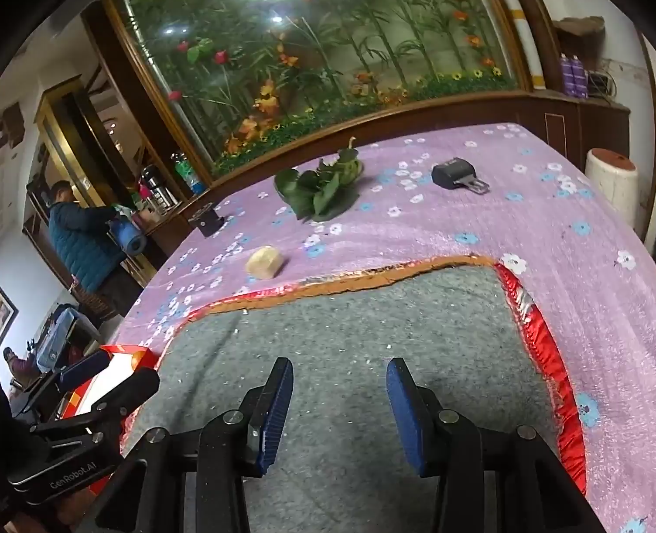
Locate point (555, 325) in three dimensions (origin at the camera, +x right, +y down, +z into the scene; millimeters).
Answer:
(154, 34, 131)

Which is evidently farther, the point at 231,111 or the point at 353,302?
the point at 231,111

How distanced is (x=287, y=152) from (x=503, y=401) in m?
1.342

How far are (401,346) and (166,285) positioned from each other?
500 millimetres

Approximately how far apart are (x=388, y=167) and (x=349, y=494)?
18.05 inches

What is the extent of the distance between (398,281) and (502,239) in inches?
4.46

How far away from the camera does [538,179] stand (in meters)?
0.251

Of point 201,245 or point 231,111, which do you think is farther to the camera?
point 231,111

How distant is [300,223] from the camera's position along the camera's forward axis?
0.405 metres

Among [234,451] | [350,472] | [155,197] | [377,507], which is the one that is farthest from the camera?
[155,197]

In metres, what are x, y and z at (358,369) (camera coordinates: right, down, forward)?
(0.021, 0.070, 0.175)

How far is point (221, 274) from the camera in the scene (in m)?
0.395

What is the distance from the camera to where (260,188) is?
0.693 meters

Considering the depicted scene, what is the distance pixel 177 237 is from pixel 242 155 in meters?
0.685

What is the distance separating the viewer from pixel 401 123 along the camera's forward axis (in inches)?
41.63

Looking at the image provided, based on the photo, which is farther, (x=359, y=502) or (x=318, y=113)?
(x=318, y=113)

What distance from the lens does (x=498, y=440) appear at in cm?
5.7

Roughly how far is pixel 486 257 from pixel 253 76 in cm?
139.2

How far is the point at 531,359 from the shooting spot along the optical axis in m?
0.118

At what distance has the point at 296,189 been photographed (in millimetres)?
378

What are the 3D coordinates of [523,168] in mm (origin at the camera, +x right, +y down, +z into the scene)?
(266, -146, 283)

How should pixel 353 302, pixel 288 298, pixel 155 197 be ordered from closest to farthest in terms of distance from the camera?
1. pixel 353 302
2. pixel 288 298
3. pixel 155 197

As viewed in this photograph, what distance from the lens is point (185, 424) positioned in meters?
0.191
